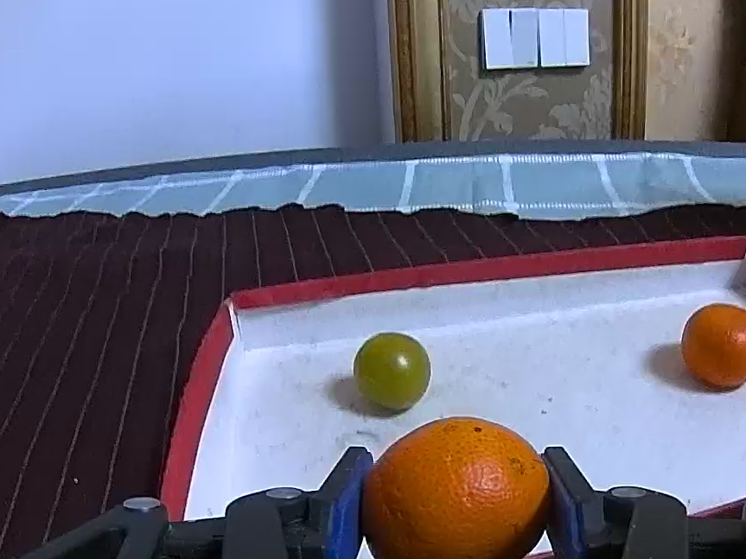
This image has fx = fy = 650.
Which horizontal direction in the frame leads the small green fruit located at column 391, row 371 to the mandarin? Right
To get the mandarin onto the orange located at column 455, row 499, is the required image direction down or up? Down
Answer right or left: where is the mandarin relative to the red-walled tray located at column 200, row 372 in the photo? Right
